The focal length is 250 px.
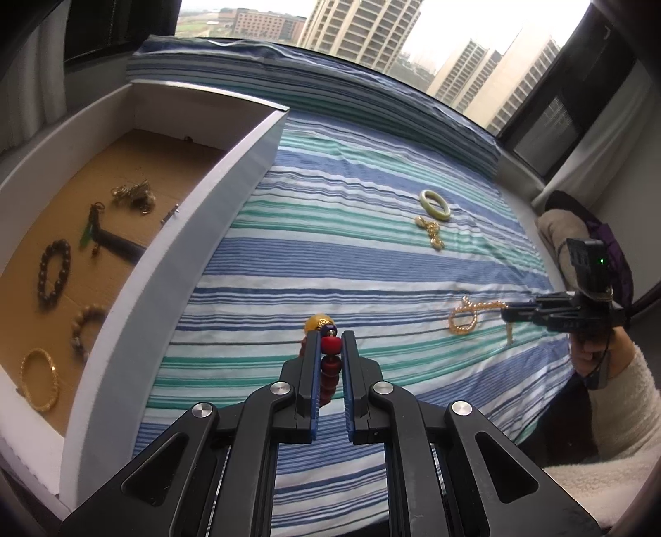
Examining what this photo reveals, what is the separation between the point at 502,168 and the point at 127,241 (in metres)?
1.13

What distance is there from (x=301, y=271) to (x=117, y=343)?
0.683 feet

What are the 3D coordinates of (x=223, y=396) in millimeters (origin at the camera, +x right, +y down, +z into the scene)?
(-92, 107, 191)

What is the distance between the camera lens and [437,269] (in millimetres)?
373

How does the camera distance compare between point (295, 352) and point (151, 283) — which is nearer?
point (151, 283)

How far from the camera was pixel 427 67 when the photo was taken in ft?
1.86

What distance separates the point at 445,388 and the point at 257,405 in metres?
0.28

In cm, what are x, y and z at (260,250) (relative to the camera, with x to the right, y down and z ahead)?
(-7.6, -2.6, 28.0)

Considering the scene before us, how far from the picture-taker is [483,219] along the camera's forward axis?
21.34 inches

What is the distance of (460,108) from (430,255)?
0.74 m

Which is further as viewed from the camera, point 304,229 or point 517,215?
point 517,215

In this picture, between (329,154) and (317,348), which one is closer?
(317,348)

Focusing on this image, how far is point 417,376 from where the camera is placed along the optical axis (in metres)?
0.27

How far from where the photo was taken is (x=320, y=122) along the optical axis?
1.623ft

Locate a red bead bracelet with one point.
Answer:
[331, 364]

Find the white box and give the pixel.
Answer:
(174, 248)

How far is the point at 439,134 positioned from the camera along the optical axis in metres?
0.62

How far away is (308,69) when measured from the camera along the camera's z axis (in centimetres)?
43.7

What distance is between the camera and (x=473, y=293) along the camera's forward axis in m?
0.38
